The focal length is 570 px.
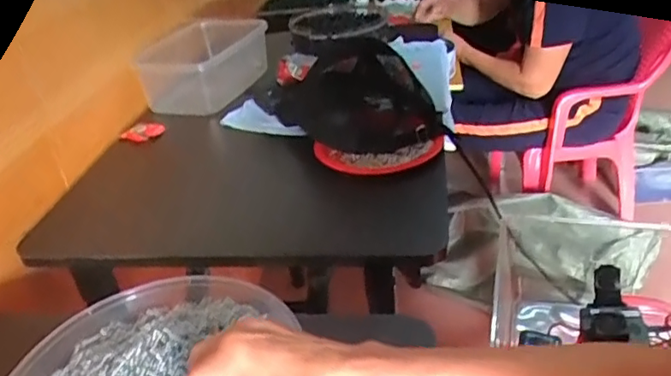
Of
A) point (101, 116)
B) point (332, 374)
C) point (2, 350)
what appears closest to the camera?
point (332, 374)

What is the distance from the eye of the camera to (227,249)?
1.085 meters

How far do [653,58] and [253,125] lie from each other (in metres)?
1.249

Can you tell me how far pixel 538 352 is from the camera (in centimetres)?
37.4

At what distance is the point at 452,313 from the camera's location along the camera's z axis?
5.036 feet

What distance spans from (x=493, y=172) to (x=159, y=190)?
133.9 centimetres

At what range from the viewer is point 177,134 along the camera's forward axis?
96.8cm

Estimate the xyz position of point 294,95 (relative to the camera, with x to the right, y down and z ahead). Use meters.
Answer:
(-0.060, -0.138, 0.850)

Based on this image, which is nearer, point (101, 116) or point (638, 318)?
point (638, 318)

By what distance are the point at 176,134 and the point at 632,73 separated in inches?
50.23

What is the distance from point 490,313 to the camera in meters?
1.565

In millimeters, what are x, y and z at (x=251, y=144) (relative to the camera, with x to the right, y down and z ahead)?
(-134, -68, 909)

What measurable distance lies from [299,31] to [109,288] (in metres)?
0.616

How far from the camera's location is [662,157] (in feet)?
5.590

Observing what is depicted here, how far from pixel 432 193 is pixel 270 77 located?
30.0 centimetres

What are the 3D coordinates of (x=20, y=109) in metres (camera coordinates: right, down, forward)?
(-0.414, -0.103, 0.752)

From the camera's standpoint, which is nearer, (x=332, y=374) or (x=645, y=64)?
(x=332, y=374)

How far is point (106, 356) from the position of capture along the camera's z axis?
1.497 feet

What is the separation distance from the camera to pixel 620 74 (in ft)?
5.015

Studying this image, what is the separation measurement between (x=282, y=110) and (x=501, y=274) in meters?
0.876

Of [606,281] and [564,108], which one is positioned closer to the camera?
[606,281]

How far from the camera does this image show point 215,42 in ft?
3.610

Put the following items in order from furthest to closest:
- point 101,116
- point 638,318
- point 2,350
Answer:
point 101,116, point 638,318, point 2,350
